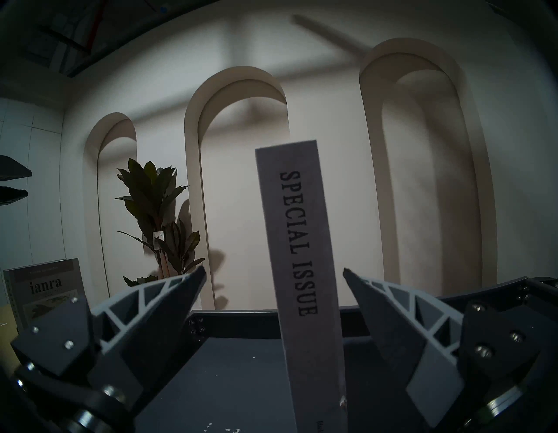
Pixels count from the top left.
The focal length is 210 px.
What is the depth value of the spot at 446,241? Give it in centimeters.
135.0 centimeters
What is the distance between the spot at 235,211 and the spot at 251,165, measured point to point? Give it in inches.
15.0 inches
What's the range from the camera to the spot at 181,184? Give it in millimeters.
1567 millimeters
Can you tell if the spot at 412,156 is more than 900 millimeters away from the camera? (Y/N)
Y
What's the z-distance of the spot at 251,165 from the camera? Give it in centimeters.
165.1 centimeters
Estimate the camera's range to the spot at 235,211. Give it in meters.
1.687 meters
